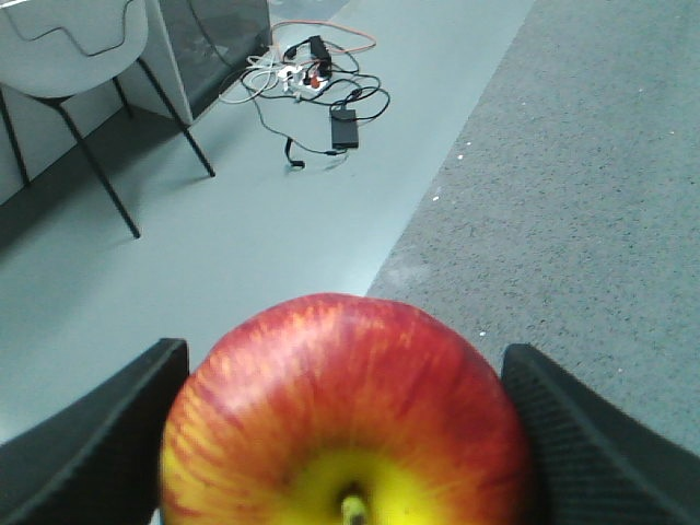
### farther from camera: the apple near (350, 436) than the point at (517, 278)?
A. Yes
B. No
B

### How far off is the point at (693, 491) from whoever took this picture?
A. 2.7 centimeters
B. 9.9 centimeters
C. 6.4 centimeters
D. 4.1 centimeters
C

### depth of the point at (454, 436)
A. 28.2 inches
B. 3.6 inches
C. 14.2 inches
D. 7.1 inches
B

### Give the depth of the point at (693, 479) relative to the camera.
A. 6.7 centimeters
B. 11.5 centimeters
A

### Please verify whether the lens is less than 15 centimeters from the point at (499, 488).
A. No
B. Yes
B

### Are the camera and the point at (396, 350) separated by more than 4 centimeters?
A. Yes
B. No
A

